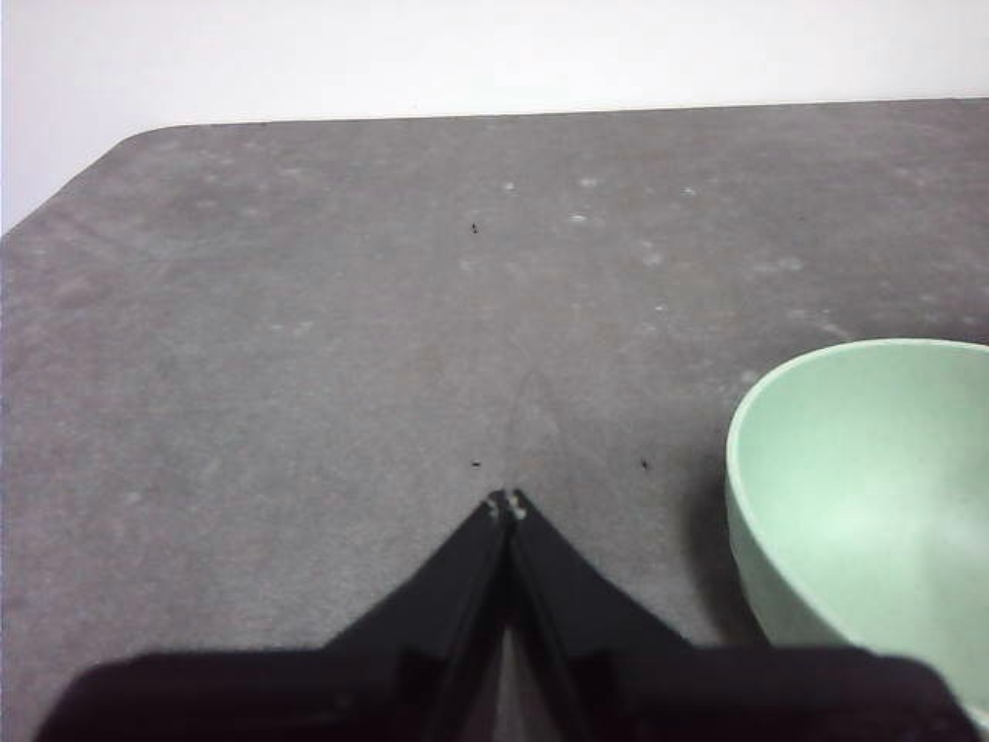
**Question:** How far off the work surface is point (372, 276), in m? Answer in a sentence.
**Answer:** Measured up from the work surface, point (372, 276) is at 0.000 meters.

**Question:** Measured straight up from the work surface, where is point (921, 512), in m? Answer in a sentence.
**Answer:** Measured up from the work surface, point (921, 512) is at 0.022 meters.

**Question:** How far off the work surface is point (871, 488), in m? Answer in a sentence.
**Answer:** Measured up from the work surface, point (871, 488) is at 0.027 meters.

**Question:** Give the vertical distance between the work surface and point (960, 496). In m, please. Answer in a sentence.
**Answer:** Measured up from the work surface, point (960, 496) is at 0.029 meters.

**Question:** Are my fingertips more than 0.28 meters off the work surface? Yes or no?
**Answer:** No.

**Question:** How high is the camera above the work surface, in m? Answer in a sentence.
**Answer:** The lens's height over the work surface is 0.215 meters.

